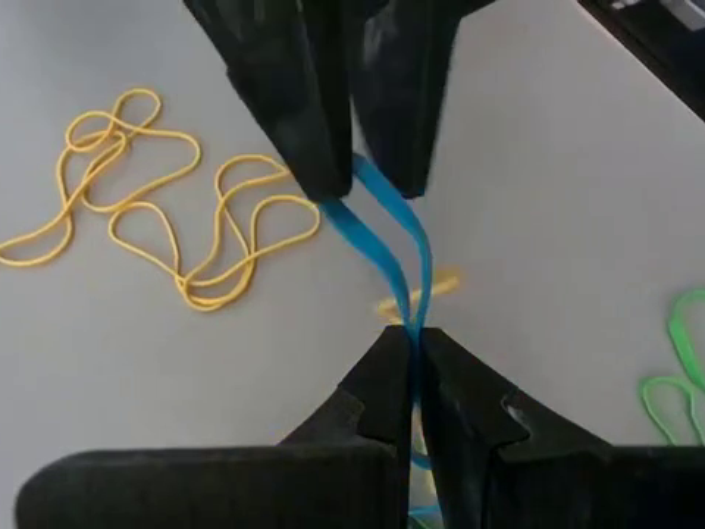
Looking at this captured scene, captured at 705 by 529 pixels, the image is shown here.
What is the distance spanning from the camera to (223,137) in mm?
290

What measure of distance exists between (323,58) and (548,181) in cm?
22.7

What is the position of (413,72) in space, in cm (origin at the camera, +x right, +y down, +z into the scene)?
(1.6, -5.0, 12.4)

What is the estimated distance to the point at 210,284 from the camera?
244 mm

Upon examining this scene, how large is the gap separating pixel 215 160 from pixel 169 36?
0.378 feet

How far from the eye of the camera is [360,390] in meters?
0.074

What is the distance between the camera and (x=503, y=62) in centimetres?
32.7

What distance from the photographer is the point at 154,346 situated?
231mm

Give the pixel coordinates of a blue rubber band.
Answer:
(373, 249)

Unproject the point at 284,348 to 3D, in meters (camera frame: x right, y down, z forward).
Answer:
(-0.033, 0.041, 0.232)

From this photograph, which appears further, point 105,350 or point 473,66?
point 473,66

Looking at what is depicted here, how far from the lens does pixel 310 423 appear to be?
0.065 metres

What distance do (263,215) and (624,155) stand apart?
8.93 inches

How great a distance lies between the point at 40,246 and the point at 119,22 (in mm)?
176

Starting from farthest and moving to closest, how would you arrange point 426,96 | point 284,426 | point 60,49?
point 60,49, point 284,426, point 426,96

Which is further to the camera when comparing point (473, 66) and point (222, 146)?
point (473, 66)

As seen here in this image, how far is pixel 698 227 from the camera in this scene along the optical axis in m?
0.269

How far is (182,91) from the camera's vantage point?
1.005ft
